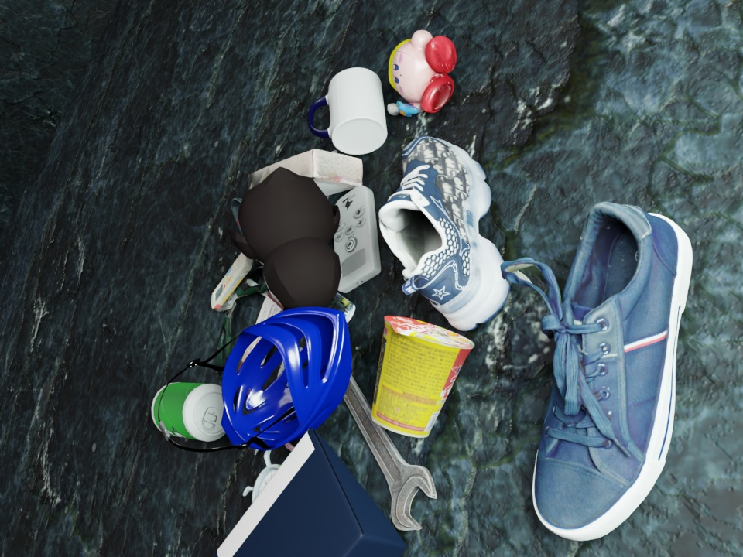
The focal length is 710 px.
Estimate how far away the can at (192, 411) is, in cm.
113.4
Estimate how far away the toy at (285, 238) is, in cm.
95.8
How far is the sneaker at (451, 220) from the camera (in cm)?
80.7
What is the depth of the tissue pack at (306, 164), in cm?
107.8
